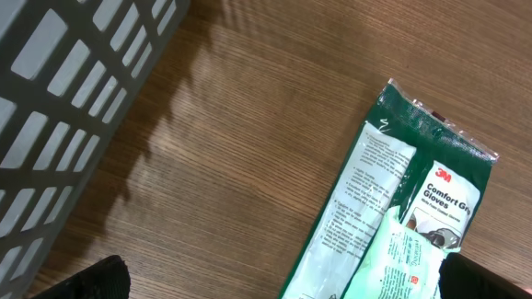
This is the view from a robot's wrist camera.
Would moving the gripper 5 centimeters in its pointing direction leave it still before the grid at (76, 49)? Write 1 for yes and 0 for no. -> 1
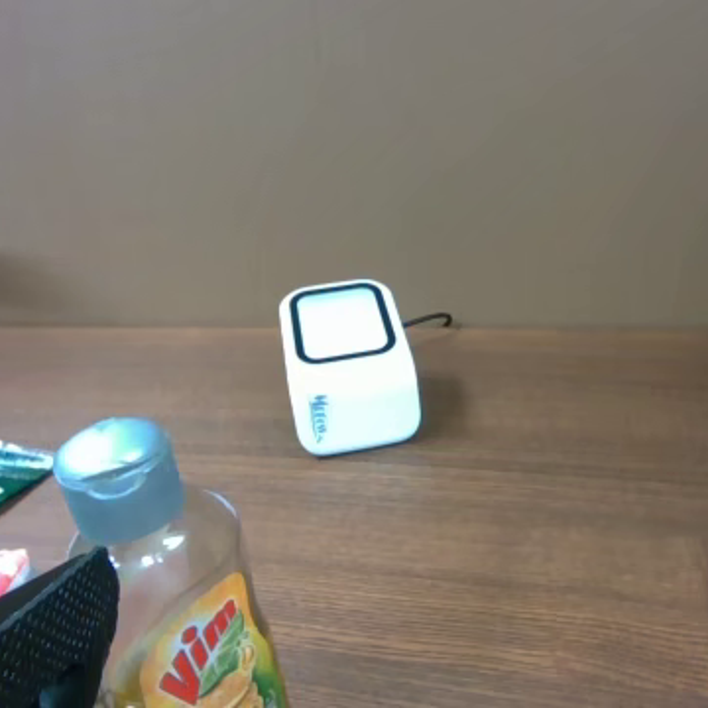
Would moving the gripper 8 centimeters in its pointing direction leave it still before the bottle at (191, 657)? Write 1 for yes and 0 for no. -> 0
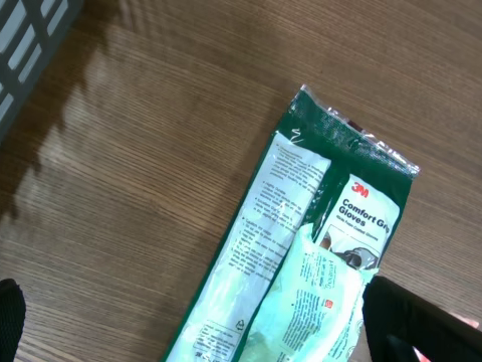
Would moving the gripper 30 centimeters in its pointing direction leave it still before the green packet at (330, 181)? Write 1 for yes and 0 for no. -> 0
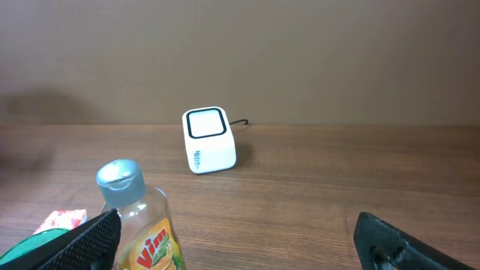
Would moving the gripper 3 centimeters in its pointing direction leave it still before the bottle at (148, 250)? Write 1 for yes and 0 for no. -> 1
